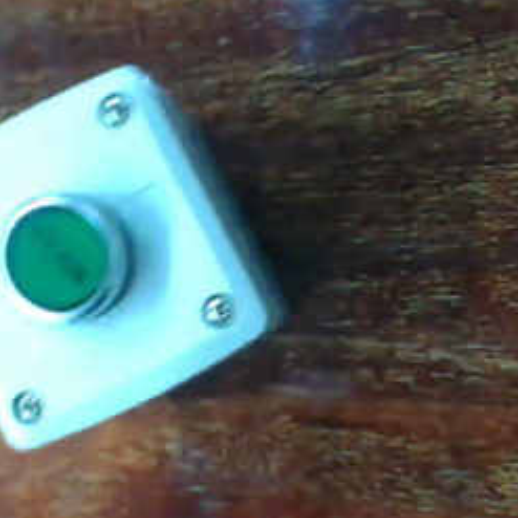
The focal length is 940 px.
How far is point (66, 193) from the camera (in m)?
0.212
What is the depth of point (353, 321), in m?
0.284
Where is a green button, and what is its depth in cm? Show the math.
Position in the image: (55, 242)
Edges: (18, 222), (91, 294)
Size in the image = √((91 − 18)² + (294 − 222)²) = 103 px
True size ≈ 2.3 cm
Distance from the camera = focal length × true size ÷ size in the image = 940 × 2.3 ÷ 103 = 21.0 cm
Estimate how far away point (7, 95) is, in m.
0.298
